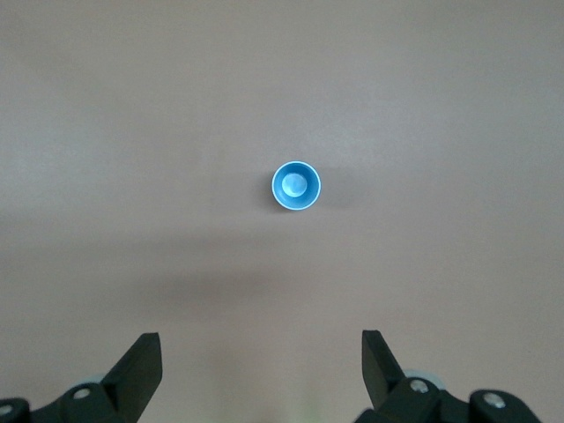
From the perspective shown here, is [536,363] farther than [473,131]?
Yes

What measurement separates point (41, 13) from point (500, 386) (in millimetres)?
1148

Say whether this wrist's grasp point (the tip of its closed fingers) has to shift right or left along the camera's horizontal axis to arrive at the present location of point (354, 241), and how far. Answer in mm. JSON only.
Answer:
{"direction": "right", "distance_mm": 147}

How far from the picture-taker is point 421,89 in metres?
0.628

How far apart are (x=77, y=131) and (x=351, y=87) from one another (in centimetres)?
52.5

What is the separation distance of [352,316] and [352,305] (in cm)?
2.4

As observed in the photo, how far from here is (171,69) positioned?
63.1 cm

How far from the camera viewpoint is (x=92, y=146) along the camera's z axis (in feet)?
2.132

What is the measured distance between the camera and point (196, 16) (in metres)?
0.620

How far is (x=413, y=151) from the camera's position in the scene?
0.641 metres

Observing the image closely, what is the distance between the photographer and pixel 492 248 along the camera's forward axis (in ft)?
2.160

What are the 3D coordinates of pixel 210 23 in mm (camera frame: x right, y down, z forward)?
(-136, -348, 621)

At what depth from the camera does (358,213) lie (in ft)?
2.155

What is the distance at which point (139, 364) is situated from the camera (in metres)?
0.128

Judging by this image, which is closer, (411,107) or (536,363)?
(411,107)

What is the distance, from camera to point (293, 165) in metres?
0.595

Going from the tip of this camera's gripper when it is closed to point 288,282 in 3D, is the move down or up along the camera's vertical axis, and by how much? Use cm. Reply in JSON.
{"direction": "down", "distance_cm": 7.8}

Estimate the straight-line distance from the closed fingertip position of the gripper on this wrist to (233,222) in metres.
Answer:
0.508

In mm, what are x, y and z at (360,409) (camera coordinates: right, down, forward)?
(159, 408, 701)

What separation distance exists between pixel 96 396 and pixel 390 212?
61.3 cm

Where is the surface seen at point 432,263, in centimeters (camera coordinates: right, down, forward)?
(28.9, 10.0, 66.4)

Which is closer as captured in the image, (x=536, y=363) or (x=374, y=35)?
(x=374, y=35)

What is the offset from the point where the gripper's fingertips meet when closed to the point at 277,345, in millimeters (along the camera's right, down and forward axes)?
(-4, 208, 525)

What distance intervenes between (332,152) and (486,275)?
38.7 centimetres

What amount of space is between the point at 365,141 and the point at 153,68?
16.47 inches
